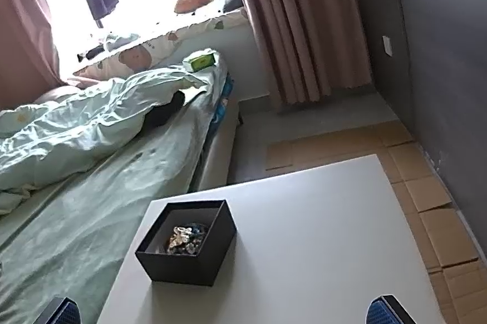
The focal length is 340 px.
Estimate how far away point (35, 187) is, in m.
0.995
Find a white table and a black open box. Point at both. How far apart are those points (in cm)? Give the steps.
White table: at (318, 240), depth ≈ 45.0 cm
Black open box: at (184, 266), depth ≈ 44.1 cm
Gap across the image ≈ 18.1 cm
Depth gap = 45.0 - 44.1 = 0.9 cm
Total distance = √(gap across the image² + depth gap²) = √(18.1² + 0.9²) = 18.1 cm
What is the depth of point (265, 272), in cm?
44.0
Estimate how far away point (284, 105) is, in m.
2.016
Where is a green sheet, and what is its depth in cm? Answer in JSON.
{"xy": [83, 220], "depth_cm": 71.8}
